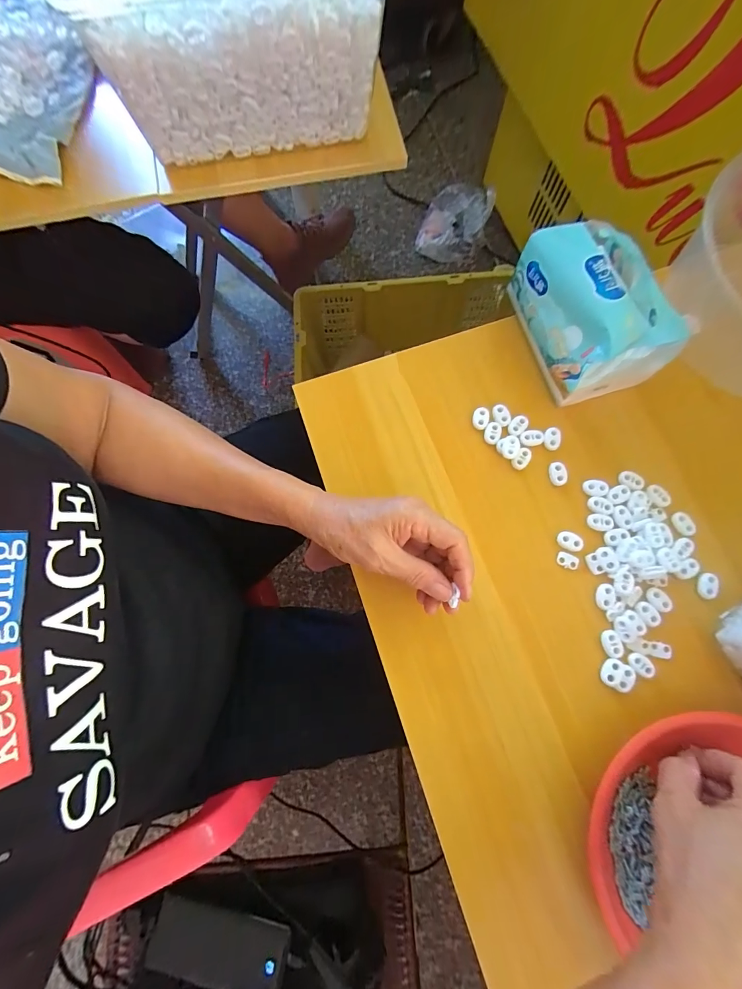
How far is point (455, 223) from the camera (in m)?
0.961
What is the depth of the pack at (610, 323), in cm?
34.7
